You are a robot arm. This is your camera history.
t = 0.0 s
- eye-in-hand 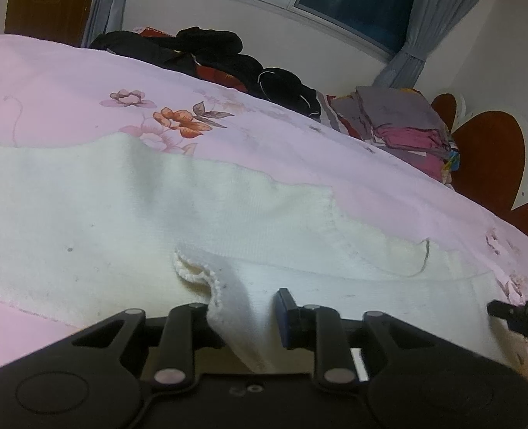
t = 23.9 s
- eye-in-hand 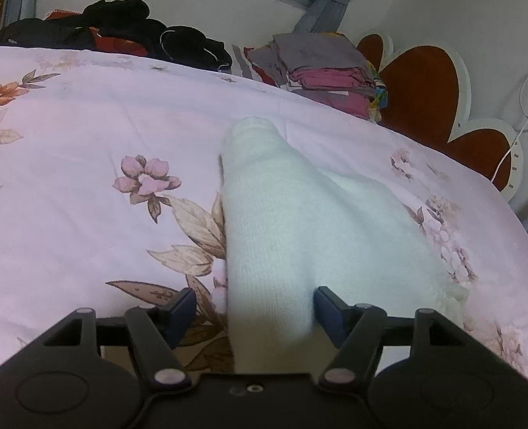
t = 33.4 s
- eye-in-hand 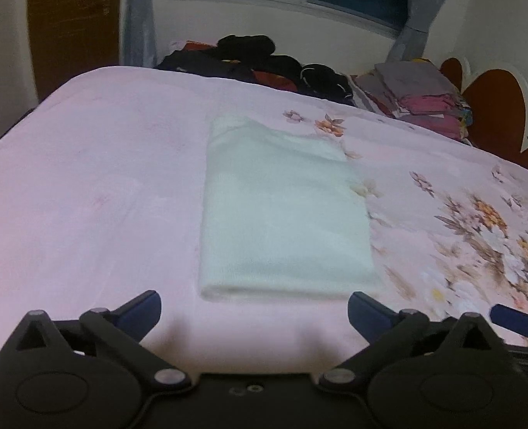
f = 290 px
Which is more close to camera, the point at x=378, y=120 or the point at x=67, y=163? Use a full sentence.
Comparing how far the point at x=378, y=120 and the point at x=67, y=163 are from the camera, the nearer is the point at x=67, y=163.

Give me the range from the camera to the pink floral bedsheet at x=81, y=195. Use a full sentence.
The pink floral bedsheet at x=81, y=195 has a depth from the camera of 28.6 centimeters.

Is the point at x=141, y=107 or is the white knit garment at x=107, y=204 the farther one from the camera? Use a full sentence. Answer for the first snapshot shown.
Of the point at x=141, y=107 and the white knit garment at x=107, y=204, the more remote from the camera is the point at x=141, y=107.

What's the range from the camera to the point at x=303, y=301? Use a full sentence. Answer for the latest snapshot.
The distance between the lens and the point at x=303, y=301 is 26.4 centimeters.

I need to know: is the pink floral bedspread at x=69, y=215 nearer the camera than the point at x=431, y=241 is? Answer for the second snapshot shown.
Yes.

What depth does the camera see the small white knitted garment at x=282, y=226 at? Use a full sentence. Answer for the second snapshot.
The small white knitted garment at x=282, y=226 has a depth from the camera of 16.9 centimeters.

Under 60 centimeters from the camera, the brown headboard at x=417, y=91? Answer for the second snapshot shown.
No.

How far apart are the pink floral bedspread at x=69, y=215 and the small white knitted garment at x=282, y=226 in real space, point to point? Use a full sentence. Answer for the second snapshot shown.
Taking depth into account, the pink floral bedspread at x=69, y=215 and the small white knitted garment at x=282, y=226 are 13.6 centimeters apart.

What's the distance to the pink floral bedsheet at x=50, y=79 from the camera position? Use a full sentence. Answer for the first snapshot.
The camera is separated from the pink floral bedsheet at x=50, y=79 by 24.1 centimeters.

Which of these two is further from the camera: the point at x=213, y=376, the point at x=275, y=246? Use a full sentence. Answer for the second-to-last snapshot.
Comparing how far the point at x=213, y=376 and the point at x=275, y=246 are from the camera, the farther is the point at x=275, y=246.

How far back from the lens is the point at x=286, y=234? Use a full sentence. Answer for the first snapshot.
The camera sees the point at x=286, y=234 at a depth of 21.4 centimeters.

